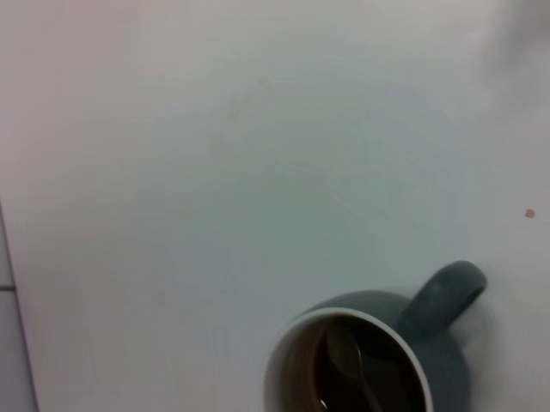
**In this image, is the spot at (x=198, y=351) over 20 centimeters away from the camera? Answer in JSON.**
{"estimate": true}

**What's the 3D distance the spot at (x=546, y=29) to the spot at (x=549, y=251) in cm? Roughly is fine. Answer in JSON.**
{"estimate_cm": 12}

**I want to know how far the spot at (x=407, y=57) is from the spot at (x=198, y=178). Measure in cm. Roughly is fine. Answer in JSON.**
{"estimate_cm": 16}

**Depth estimate for the spot at (x=546, y=29), please. Measure in cm. Roughly is fine. Answer in JSON.**
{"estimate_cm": 29}

**distance camera the spot at (x=375, y=364)
Measure in cm. Roughly is fine. Answer in JSON.**
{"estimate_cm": 30}

